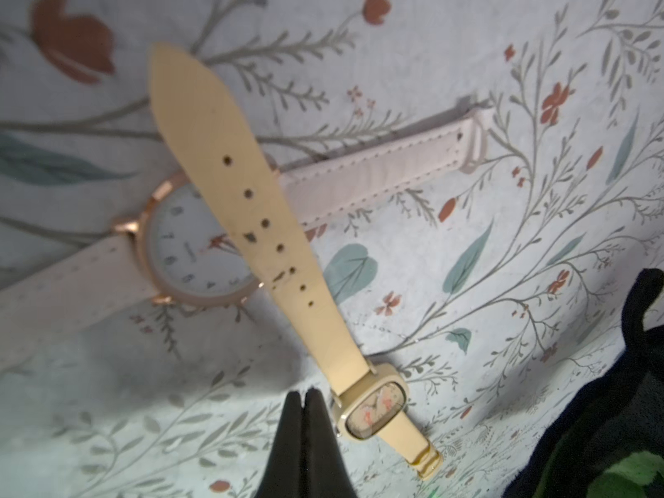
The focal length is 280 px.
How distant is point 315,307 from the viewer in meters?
0.09

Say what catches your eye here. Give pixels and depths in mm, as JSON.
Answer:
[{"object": "pink watch", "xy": [189, 254], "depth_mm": 65}, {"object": "small rounded-rectangular dial", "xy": [378, 407], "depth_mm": 123}]

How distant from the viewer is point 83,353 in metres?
0.06

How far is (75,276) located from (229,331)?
3.9cm

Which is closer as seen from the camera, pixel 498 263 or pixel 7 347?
pixel 7 347

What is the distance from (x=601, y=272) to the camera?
192 mm

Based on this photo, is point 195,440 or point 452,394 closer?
point 195,440

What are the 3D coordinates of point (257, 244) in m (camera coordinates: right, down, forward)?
(-0.020, -0.001, 0.071)

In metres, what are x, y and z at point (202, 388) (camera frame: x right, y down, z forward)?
(-0.041, 0.041, 0.084)

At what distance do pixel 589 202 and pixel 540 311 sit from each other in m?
0.06

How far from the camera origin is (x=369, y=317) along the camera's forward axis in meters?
0.11

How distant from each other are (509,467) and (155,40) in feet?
1.40

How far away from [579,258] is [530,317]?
4.1 cm

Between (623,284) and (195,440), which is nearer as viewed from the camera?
(195,440)

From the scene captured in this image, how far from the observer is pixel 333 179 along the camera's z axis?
75mm

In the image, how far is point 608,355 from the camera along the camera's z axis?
0.944ft

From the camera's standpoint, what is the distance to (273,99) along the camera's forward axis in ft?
0.20

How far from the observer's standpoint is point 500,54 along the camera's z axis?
86 mm
